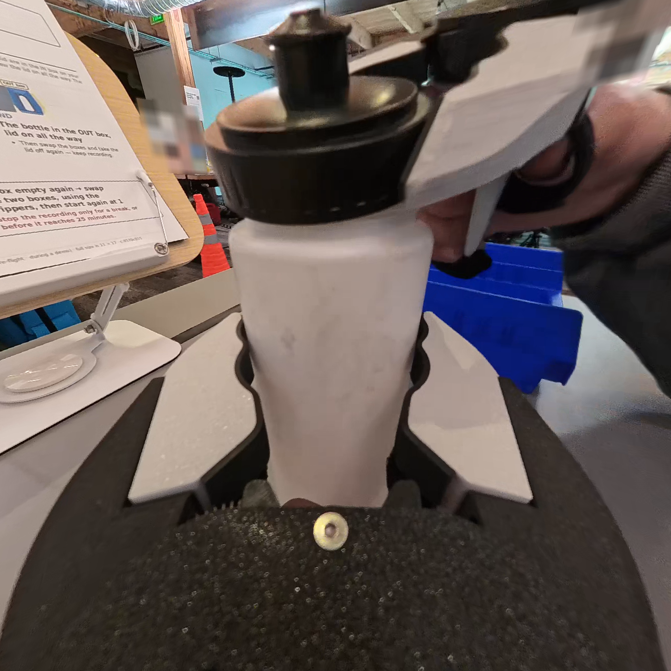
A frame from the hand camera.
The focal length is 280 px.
[request] the depth at pixel [326, 498]?
(A) 19.8cm
(B) 12.6cm
[reply] (B)
[request] Would you say pixel [549, 289] is behind pixel [438, 321], depth-wise, from the camera's view?
(A) No
(B) Yes
[reply] (B)
[request] Is it pixel [592, 339] or pixel [509, 322] that's closer to the camera?
(A) pixel [509, 322]
(B) pixel [592, 339]
[reply] (A)
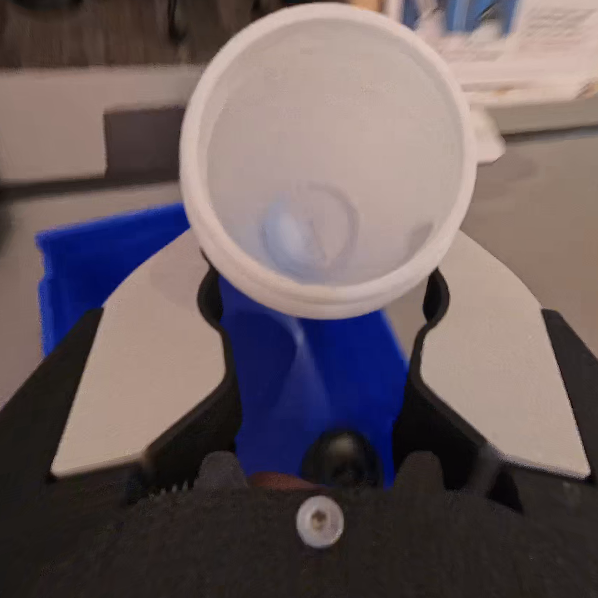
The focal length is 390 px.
[request] the depth at pixel [299, 15]?
(A) 1.7cm
(B) 0.8cm
(C) 7.7cm
(D) 3.6cm
[reply] (C)
[request] Would you say pixel [401, 269] is behind pixel [254, 431], depth-wise, from the camera's view?
(A) No
(B) Yes
[reply] (A)
[request] Is it pixel [41, 88] or pixel [510, 337] that's closer to the camera?
(A) pixel [510, 337]
(B) pixel [41, 88]
[reply] (A)
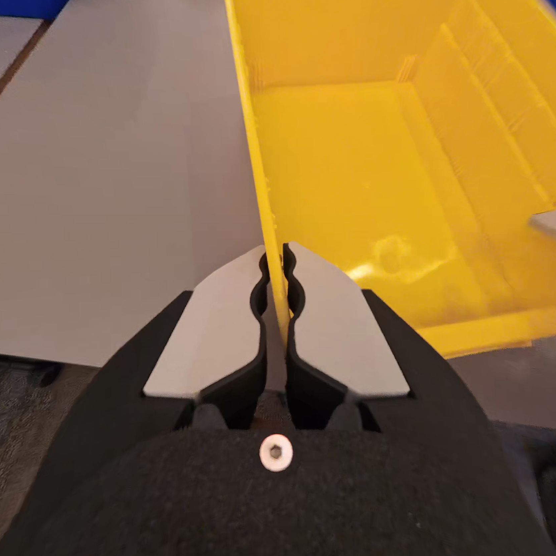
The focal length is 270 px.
[request] the depth at pixel [229, 343]?
(A) 3.9cm
(B) 2.8cm
(C) 7.6cm
(D) 5.4cm
[reply] (C)
[request] Would you say pixel [375, 268] is behind pixel [43, 410], depth-wise, from the camera's view?
(A) Yes
(B) No
[reply] (B)
[request] Is it pixel [550, 525] or pixel [541, 292] that's closer to the camera?
(A) pixel [541, 292]
(B) pixel [550, 525]
[reply] (A)
